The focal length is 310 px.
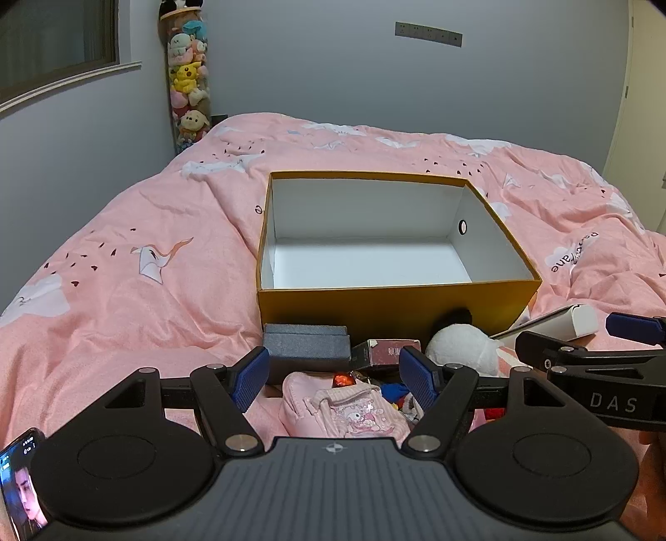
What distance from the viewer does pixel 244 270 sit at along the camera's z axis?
367 millimetres

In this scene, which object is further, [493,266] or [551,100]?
[551,100]

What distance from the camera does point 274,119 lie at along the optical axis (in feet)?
3.109

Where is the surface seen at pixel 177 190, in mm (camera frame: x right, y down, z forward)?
(-293, -163, 511)

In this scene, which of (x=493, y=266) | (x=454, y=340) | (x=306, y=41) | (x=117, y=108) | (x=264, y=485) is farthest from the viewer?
(x=306, y=41)

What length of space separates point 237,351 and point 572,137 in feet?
7.543

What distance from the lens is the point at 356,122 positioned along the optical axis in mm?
1630

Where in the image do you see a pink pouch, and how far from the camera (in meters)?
[345, 409], 0.197 meters

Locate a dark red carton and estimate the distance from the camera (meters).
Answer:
(386, 352), 0.244 meters

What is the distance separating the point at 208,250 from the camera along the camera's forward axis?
0.384m

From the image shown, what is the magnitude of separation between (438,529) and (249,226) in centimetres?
42.2

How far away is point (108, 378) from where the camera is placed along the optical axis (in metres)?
0.185

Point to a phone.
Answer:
(21,487)

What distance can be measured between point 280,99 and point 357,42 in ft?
1.827

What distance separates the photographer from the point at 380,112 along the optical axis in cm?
158.2

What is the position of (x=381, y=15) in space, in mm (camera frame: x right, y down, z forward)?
(254, -1423, 1219)

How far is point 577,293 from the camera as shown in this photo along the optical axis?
0.339m

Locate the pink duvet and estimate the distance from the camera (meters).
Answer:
(145, 249), 0.359 meters

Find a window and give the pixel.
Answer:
[54,37]

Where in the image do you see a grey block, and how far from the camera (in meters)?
(306, 345), 0.234 meters

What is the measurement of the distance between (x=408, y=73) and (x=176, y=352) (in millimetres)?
1768

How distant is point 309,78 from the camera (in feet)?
4.858

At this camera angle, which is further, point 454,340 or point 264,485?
point 454,340
